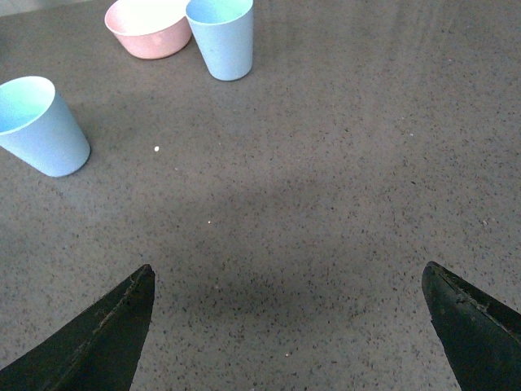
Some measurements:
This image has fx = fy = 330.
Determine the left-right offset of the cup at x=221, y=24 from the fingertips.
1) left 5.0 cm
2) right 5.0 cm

1

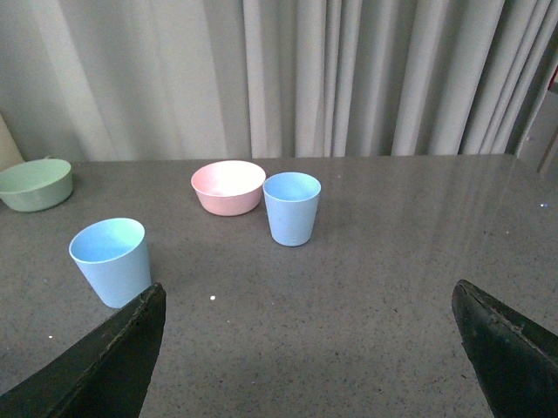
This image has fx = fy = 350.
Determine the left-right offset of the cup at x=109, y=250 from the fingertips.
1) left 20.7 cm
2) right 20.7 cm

1

